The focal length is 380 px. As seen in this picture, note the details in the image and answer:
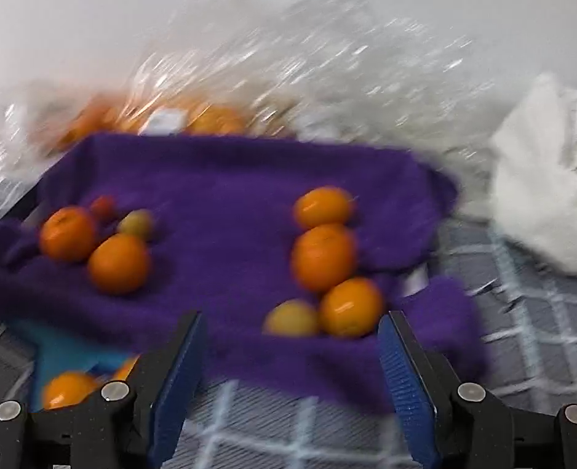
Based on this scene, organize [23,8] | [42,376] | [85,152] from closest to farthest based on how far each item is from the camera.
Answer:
[42,376], [85,152], [23,8]

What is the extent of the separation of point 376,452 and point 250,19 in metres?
0.44

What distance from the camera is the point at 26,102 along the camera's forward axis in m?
0.37

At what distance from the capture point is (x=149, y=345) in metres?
0.19

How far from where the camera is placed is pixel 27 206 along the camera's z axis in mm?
275

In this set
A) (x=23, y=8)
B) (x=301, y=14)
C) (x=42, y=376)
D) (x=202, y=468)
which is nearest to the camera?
(x=202, y=468)

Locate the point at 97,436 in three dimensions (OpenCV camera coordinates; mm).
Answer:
(-38, 40, 60)

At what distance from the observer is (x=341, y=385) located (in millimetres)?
174

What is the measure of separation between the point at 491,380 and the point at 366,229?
144 millimetres

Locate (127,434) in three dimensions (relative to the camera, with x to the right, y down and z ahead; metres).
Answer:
(-0.034, 0.042, 0.067)

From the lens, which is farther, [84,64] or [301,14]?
[84,64]

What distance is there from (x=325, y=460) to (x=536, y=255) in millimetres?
209

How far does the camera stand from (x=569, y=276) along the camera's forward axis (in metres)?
0.24

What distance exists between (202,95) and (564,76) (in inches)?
18.82

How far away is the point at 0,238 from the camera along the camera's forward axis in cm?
24.2

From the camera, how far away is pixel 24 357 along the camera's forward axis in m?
0.19

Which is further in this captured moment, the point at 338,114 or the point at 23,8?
the point at 23,8

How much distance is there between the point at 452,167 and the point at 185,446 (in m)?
0.34

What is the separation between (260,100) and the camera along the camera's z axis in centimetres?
41.2

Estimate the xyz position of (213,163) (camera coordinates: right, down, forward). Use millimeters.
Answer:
(-70, -65, 343)

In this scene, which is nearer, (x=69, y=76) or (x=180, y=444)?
(x=180, y=444)

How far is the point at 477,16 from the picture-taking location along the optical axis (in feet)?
1.20

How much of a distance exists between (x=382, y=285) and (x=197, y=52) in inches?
13.84
